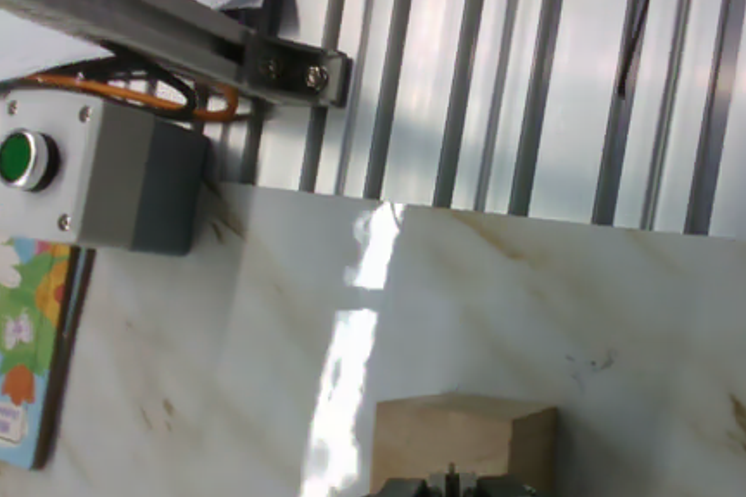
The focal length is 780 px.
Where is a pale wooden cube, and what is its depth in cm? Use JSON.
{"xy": [484, 434], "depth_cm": 29.5}
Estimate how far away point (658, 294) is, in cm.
33.3
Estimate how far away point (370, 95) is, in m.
0.400
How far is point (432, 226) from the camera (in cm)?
37.7
